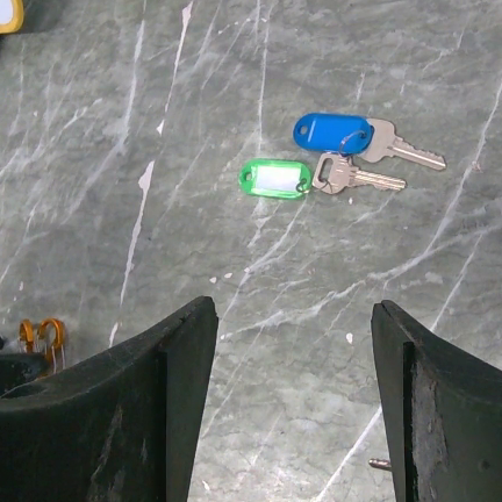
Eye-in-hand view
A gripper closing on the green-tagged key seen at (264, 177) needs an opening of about 1 inch.
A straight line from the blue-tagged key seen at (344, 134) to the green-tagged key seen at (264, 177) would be 2 inches long.
